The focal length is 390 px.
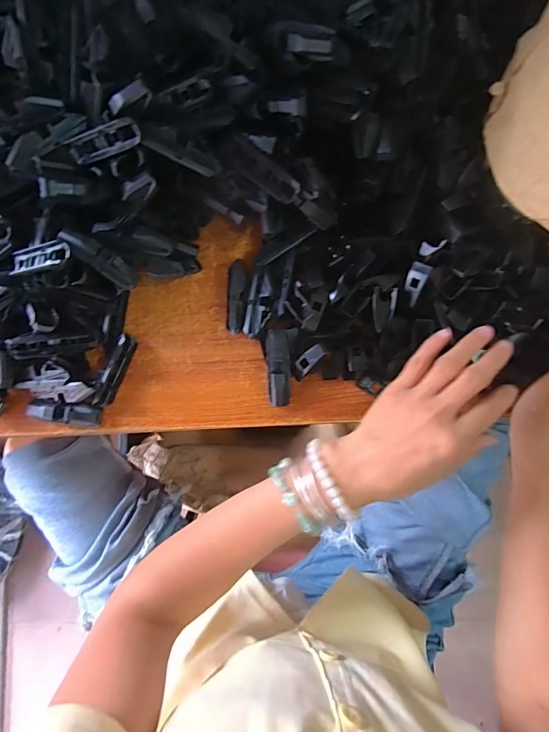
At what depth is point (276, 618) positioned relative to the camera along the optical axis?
381 mm

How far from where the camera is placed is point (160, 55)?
283mm

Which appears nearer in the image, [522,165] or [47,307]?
[522,165]

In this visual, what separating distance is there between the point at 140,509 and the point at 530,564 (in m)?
0.40

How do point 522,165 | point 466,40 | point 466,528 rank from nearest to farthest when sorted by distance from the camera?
point 522,165 → point 466,40 → point 466,528

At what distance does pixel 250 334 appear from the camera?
37.2cm

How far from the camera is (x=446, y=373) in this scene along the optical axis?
29.7 centimetres

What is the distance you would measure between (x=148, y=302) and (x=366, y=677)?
34.5 cm

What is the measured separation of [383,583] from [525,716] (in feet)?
0.47

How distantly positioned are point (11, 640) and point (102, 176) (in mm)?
1134

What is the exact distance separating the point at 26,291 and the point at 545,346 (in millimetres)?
488

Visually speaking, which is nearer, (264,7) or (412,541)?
(264,7)

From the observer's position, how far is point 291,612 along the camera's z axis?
387mm

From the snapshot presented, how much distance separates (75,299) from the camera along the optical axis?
364 mm

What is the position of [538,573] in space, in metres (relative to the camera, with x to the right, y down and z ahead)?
(0.213, 0.166, 0.343)

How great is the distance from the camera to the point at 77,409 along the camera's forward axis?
0.38 metres

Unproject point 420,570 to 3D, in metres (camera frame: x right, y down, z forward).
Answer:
(0.160, 0.223, 0.463)

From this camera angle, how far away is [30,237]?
0.34 m

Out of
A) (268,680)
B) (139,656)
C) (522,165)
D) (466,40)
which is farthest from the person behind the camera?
(466,40)

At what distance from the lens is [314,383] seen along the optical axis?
0.39 meters

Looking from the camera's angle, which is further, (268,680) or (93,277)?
(93,277)

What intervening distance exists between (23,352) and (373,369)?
0.32 meters

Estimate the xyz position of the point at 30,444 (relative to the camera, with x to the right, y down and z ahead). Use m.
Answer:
(-0.285, 0.090, 0.459)
